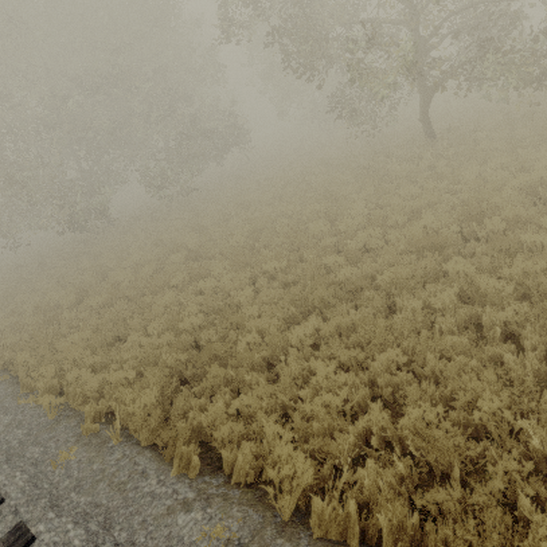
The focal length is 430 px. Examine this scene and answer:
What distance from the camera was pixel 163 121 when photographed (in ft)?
79.0

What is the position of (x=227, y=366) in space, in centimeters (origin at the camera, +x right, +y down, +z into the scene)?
(-89, 172, 829)

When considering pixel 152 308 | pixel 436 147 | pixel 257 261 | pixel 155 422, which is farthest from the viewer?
pixel 436 147

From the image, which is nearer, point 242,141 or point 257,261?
point 257,261

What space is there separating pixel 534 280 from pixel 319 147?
2385 centimetres

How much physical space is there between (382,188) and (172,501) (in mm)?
11640

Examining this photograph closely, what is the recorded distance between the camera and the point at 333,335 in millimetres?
7666

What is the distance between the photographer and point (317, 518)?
179 inches

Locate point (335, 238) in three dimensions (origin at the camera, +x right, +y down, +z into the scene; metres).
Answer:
(1.65, -1.00, 11.76)

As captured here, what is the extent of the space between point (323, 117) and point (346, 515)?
34.9m

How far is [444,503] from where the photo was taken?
173 inches

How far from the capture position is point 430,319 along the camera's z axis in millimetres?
7313

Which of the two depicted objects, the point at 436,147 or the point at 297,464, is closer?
the point at 297,464

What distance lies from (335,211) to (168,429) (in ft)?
30.1

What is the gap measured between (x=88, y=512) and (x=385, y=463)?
373 centimetres

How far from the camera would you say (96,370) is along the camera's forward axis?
1001 centimetres

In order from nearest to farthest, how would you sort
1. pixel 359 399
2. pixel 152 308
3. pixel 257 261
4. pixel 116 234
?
pixel 359 399 → pixel 152 308 → pixel 257 261 → pixel 116 234

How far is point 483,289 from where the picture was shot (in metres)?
7.15

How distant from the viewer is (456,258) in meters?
8.66

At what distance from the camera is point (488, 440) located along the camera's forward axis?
5.00 m

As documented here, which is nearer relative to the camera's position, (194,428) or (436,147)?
(194,428)

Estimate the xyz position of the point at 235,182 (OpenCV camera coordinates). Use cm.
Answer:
(-259, -626, 2848)
